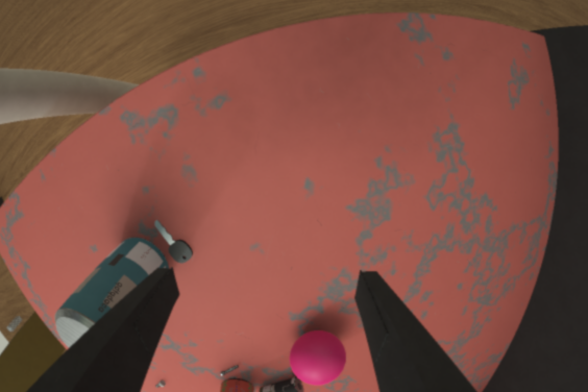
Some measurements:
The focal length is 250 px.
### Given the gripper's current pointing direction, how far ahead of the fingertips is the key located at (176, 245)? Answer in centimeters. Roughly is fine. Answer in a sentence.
Only counting the approach direction, the key located at (176, 245) is forward of the fingertip plane by 11 cm.

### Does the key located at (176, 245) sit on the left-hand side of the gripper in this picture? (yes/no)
Yes

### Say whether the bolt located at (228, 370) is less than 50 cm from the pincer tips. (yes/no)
Yes

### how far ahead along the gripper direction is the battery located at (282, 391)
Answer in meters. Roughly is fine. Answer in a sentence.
In the gripper's forward direction, the gap from the tips to the battery located at (282, 391) measures 0.09 m.

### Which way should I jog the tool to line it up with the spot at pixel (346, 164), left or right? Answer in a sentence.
To bring the tool in line with the spot at pixel (346, 164), nudge it right.

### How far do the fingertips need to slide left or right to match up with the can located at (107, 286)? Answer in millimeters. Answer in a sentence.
In the left-right direction, the can located at (107, 286) is displaced from the claw by 125 mm to the left.

